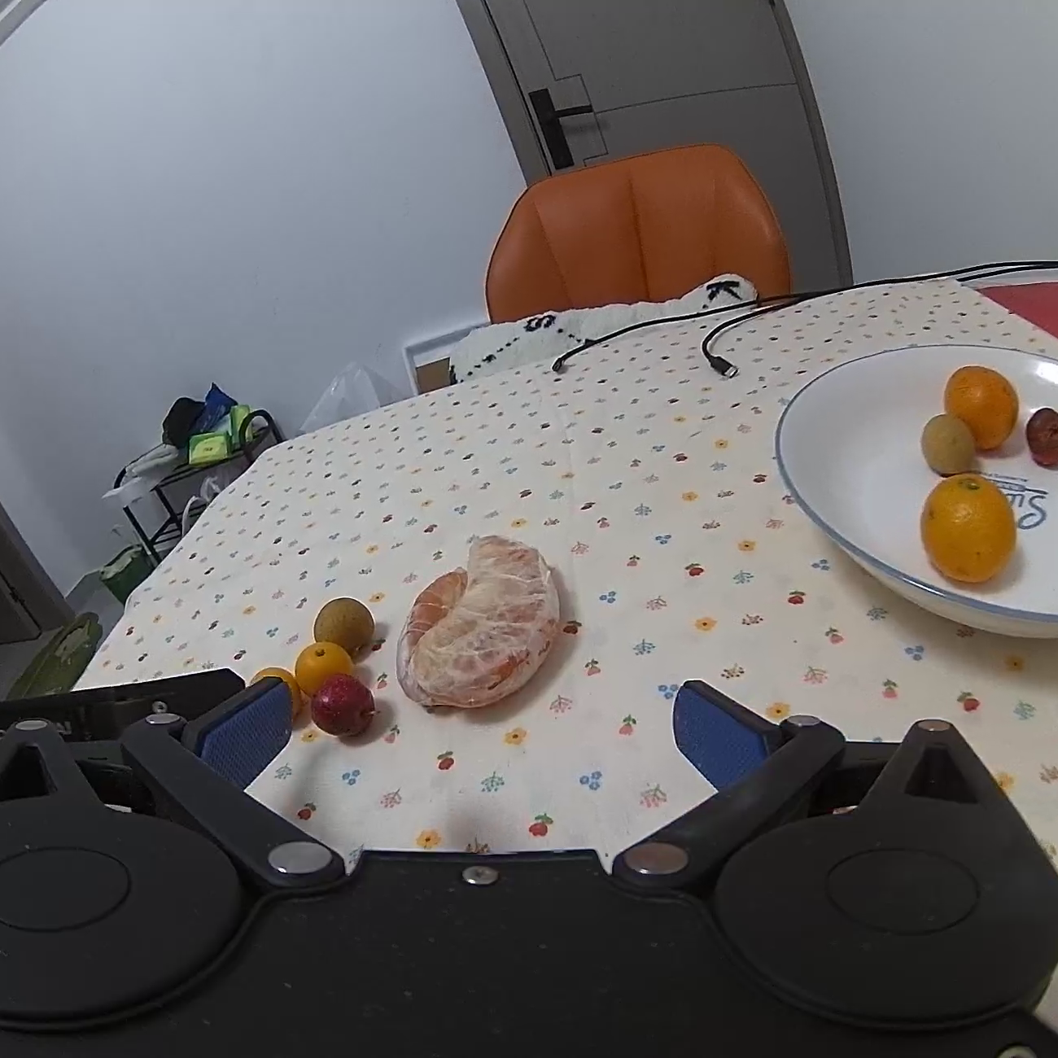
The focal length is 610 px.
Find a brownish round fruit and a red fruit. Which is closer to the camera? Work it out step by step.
Brownish round fruit: pixel (342, 622), depth ~ 26.2 cm
Red fruit: pixel (342, 706), depth ~ 21.8 cm
Compare the depths: 21.8 < 26.2
Closer to the camera: red fruit
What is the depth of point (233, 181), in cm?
149.4
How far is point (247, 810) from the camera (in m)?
0.064
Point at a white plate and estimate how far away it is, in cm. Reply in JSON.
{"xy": [849, 453], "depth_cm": 23.8}
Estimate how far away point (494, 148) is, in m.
1.411
